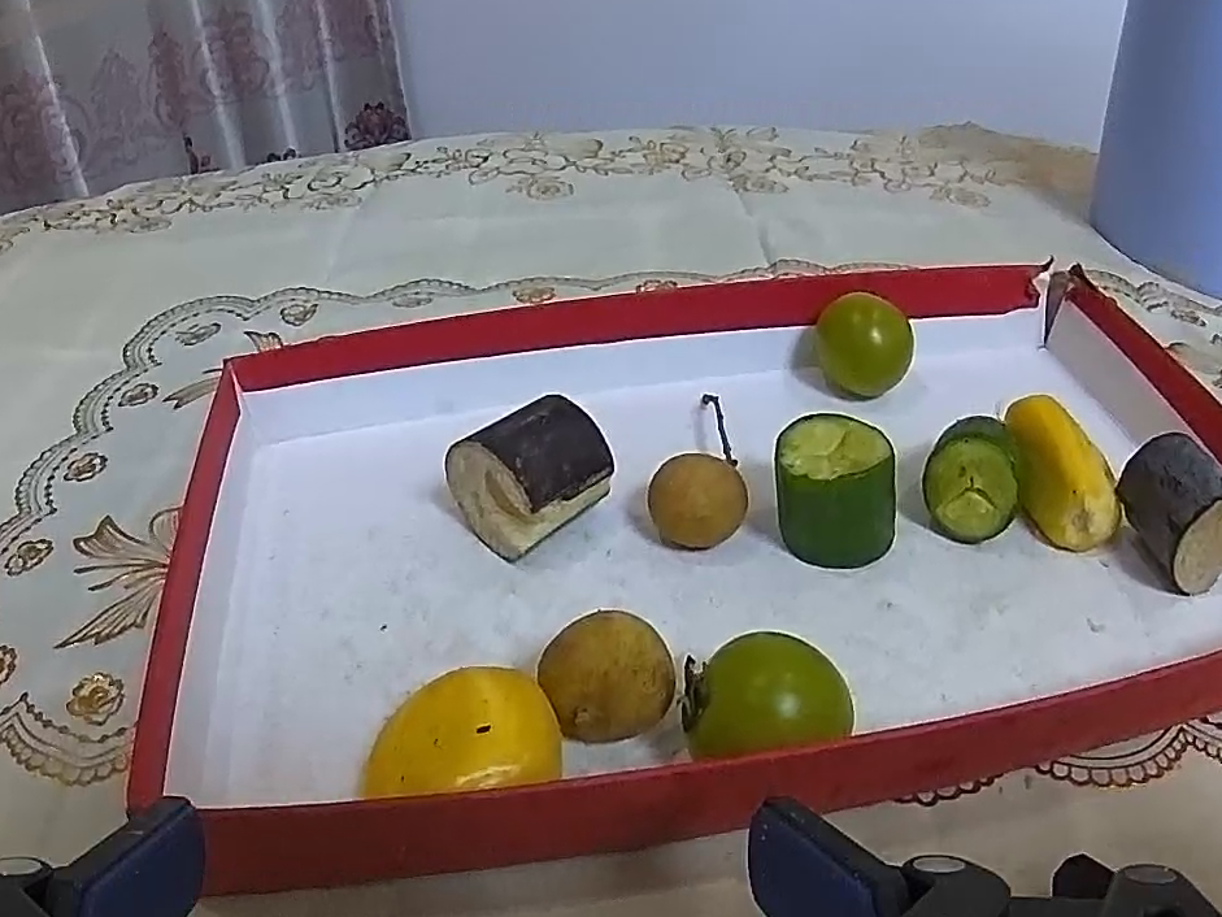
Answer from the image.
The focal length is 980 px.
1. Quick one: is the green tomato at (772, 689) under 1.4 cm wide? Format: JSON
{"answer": false}
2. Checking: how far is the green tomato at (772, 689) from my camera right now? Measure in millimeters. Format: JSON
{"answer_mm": 191}
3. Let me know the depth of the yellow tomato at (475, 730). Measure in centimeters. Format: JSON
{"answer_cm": 19.9}
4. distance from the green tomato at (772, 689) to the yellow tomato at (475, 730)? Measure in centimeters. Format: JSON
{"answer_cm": 6.1}
